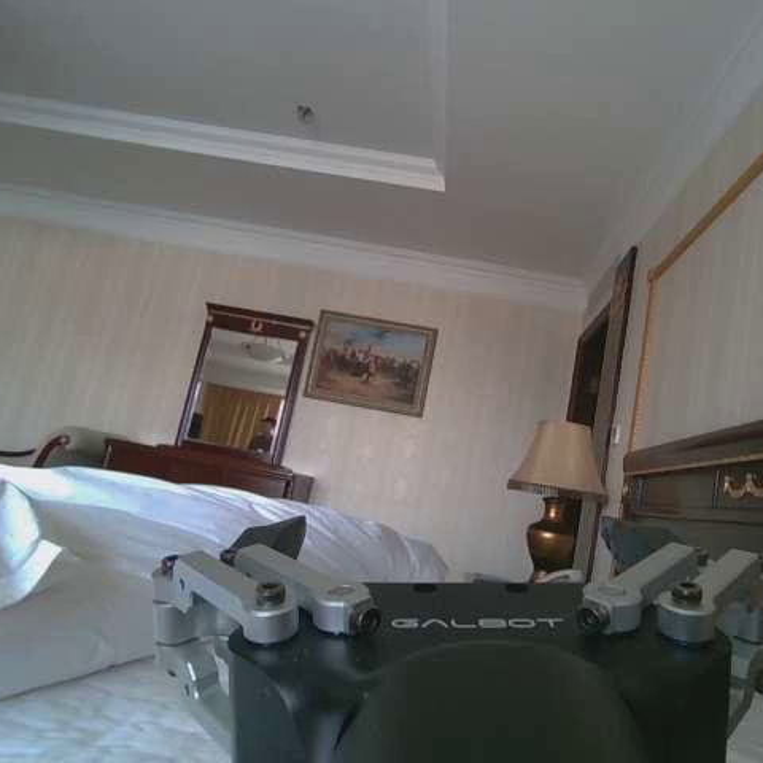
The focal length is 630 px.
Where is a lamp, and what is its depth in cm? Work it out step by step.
Location: (557, 469)
Edge pixels: (539, 424), (573, 553)
Size in the image = √((573 - 539)² + (553 - 424)²) = 133 px
Real size ≈ 55.9 cm
Depth = focal length × real size / size in the image = 630 × 55.9 / 133 = 264.8 cm
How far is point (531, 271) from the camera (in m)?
4.14
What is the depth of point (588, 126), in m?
2.56
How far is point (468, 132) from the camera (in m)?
2.75
